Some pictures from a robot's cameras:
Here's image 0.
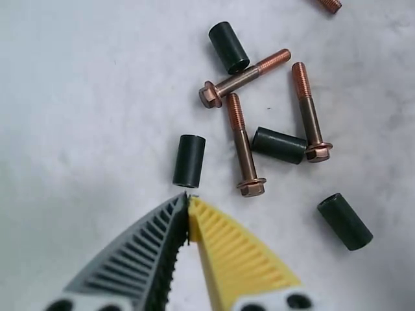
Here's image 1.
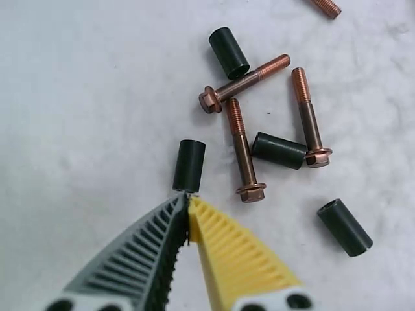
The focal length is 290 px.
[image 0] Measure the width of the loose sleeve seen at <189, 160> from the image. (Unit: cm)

Approximately 1.7 cm

